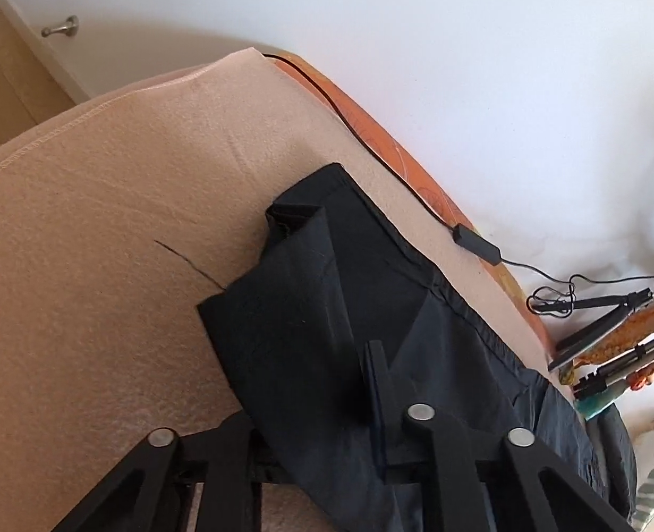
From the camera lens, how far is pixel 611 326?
0.343m

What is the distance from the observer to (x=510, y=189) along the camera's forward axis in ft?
1.207

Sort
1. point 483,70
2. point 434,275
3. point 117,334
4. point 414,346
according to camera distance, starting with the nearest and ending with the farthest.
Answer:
1. point 117,334
2. point 414,346
3. point 434,275
4. point 483,70

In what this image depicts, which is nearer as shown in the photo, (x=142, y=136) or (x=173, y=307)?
(x=173, y=307)

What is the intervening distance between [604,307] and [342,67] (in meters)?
0.536

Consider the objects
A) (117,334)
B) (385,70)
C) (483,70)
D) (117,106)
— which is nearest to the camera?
(117,334)

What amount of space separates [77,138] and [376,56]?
331 mm

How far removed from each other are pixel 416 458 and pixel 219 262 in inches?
4.33

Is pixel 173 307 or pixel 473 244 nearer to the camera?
pixel 173 307

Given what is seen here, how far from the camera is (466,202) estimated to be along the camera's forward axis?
0.402 m

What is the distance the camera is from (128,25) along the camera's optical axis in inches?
14.00

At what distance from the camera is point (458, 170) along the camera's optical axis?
37.9 cm

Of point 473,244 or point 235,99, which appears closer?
point 235,99

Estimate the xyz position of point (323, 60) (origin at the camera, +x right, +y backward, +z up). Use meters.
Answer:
(-0.007, -0.344, 0.250)

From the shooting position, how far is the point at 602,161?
0.954 ft

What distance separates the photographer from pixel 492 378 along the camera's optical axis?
0.703ft

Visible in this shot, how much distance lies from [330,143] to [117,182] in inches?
6.97

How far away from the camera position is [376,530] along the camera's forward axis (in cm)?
10.6

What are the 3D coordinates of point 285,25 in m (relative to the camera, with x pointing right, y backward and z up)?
(-0.056, -0.324, 0.297)

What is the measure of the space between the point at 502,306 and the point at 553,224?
157 millimetres

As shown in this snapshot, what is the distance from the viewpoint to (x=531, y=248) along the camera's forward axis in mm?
406

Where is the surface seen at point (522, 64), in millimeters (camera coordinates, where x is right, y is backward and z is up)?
(218, -268, 229)

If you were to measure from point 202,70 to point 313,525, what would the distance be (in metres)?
0.272
